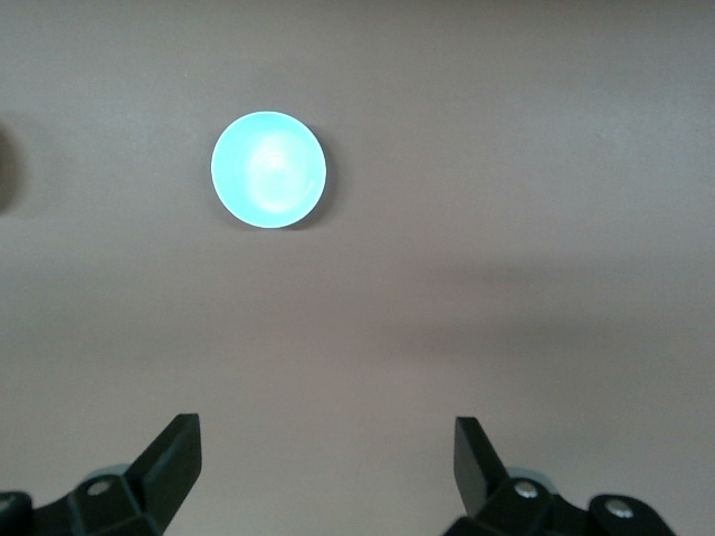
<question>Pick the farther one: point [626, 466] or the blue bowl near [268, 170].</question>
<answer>point [626, 466]</answer>
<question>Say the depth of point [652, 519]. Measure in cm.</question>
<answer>approx. 9.3 cm</answer>
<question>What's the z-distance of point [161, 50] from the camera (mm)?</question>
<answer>approx. 469 mm</answer>
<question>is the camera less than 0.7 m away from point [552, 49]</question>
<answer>yes</answer>
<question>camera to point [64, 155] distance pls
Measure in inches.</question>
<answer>approx. 19.2 in</answer>
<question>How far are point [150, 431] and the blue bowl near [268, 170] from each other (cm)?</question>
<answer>approx. 36.5 cm</answer>
